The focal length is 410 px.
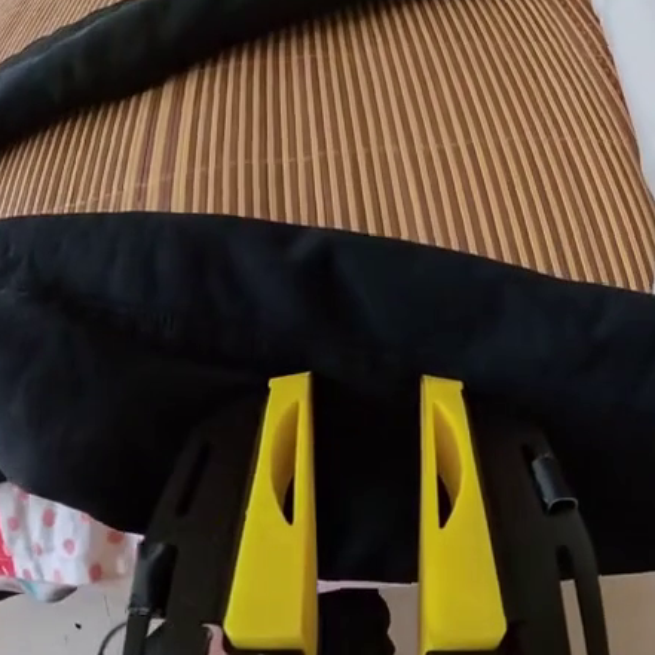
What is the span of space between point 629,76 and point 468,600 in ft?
1.009

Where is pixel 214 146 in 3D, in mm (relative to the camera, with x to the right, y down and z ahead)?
(-71, -114, 247)

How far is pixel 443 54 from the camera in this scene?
256 mm

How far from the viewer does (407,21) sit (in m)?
0.270

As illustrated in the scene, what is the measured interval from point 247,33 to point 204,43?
0.105ft

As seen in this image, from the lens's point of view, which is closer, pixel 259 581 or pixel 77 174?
pixel 259 581

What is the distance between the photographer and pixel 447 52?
0.256 metres

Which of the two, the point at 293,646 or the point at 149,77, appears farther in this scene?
the point at 149,77

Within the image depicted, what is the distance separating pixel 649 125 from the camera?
0.615 feet

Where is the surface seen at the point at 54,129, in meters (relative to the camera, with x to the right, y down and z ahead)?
(-0.219, -0.164, 0.279)

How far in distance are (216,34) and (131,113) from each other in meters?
0.082

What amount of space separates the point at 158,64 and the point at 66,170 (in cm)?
10.0

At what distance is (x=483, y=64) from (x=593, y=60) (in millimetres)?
99

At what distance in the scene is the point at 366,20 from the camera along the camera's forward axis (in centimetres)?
27.4

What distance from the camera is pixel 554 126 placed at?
230 millimetres

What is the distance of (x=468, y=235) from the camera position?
0.699ft

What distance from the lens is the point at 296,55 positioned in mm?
268

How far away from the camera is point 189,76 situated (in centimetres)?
27.2

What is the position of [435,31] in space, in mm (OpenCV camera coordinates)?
(74, -224, 264)

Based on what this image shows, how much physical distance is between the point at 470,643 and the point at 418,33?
0.347 meters

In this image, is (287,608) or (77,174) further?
(77,174)
